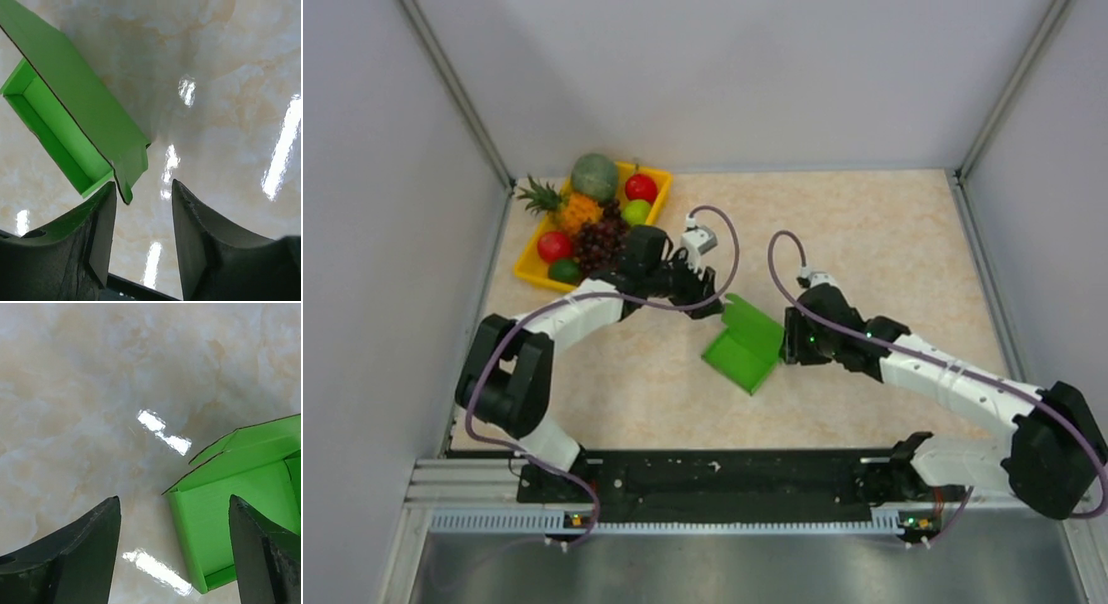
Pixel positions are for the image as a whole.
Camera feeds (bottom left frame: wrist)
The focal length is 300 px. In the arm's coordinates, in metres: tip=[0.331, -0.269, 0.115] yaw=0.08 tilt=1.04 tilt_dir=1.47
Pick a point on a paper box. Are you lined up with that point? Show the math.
Paper box: pixel (275, 493)
Going straight down, the gripper lands at: (138, 506)
Error right in the picture: about 0.129 m
Error up in the picture: about 0.013 m
Picture right, in the arm's axes = (cos(yaw), sin(yaw)) = (cos(0.08), sin(0.08)) = (0.997, 0.080)
Picture up, in the arm's axes = (-sin(yaw), cos(yaw)) = (-0.080, 0.997)
Move = error right * picture right + error up * picture up = 0.129 * (0.997, 0.080) + 0.013 * (-0.080, 0.997) = (0.128, 0.023) m
Target = tip + move = (0.331, -0.269) + (0.128, 0.023) = (0.459, -0.246) m
Distance to move = sqrt(0.128^2 + 0.023^2) = 0.130 m
Lined up (within 0.02 m)? 0.130 >= 0.02, so no
